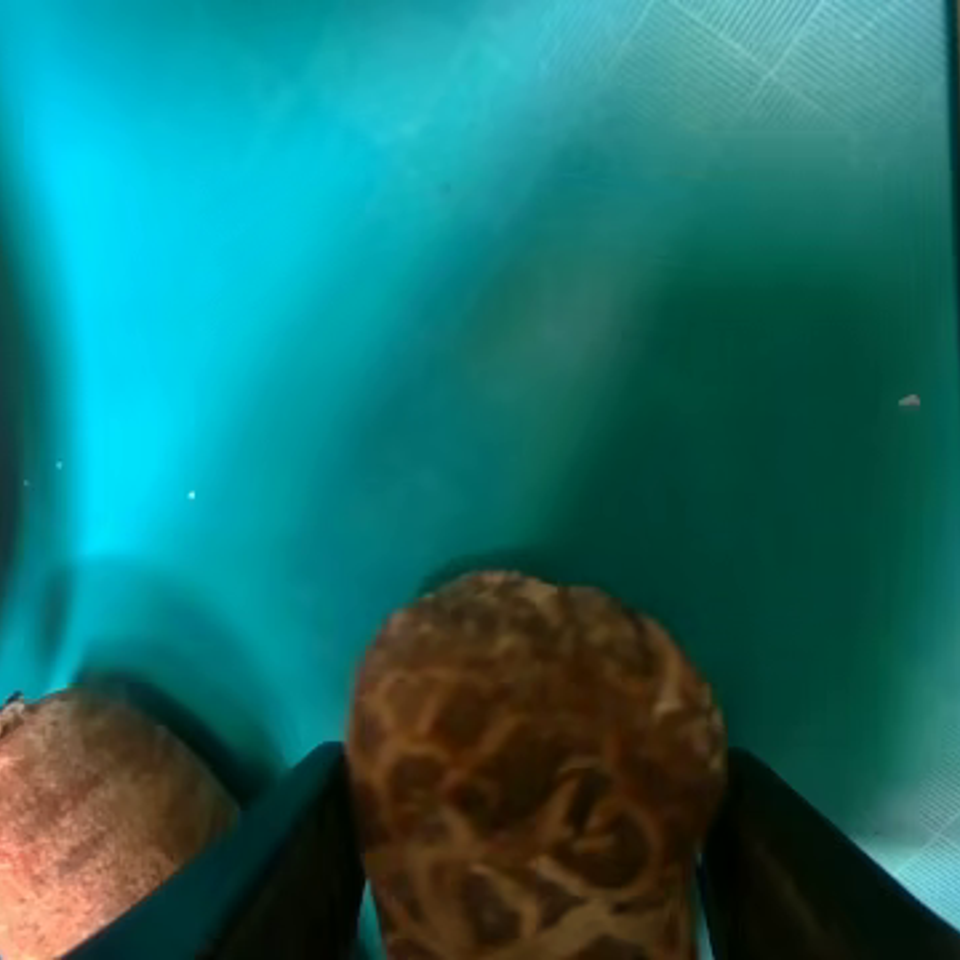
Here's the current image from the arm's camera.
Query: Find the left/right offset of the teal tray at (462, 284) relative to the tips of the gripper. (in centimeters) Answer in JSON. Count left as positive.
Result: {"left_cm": 0.7}
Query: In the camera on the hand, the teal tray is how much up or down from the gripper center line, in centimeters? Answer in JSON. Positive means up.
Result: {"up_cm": 5.2}
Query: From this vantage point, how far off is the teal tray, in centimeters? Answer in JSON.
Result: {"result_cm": 8.8}
